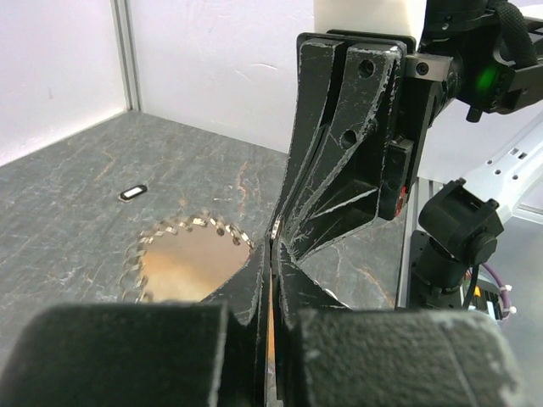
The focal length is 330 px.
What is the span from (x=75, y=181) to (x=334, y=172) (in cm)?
56.4

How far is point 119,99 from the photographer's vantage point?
0.84 metres

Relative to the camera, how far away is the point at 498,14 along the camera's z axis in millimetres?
173

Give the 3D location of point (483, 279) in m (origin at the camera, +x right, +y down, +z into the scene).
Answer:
(0.315, 0.114, 0.502)

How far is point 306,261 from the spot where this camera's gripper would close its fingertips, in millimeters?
350

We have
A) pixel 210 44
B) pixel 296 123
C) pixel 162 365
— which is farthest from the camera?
pixel 210 44

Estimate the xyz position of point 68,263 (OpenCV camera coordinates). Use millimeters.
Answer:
(-275, 78, 435)

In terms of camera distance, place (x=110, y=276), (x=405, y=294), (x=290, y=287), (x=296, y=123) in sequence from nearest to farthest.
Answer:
1. (x=290, y=287)
2. (x=296, y=123)
3. (x=110, y=276)
4. (x=405, y=294)

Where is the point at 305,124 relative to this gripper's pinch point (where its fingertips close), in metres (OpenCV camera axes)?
(0.017, -0.060, 0.023)

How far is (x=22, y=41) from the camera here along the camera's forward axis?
0.59 metres

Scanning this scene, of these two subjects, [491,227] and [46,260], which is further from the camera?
[46,260]

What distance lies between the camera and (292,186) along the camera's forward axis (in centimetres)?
17.2

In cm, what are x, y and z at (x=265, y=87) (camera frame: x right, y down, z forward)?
(-2.5, -26.1, 74.2)

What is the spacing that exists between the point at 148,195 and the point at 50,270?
193mm

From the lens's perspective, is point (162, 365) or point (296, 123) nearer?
point (162, 365)

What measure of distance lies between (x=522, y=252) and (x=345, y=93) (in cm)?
58.3

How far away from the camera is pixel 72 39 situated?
0.68m

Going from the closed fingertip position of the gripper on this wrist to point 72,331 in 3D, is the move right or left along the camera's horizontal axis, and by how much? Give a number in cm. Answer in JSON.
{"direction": "left", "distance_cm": 1.8}

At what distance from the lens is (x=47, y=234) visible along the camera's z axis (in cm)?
47.1

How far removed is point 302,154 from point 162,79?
0.77m

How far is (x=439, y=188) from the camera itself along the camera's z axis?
70.4 centimetres

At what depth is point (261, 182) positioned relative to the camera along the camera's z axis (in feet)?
2.11

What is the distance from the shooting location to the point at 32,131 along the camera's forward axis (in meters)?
0.66

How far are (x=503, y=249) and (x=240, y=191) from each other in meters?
0.47

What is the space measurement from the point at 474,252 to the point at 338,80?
324mm

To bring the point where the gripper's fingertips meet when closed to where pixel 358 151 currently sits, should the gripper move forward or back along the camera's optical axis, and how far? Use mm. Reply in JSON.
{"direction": "forward", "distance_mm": 34}
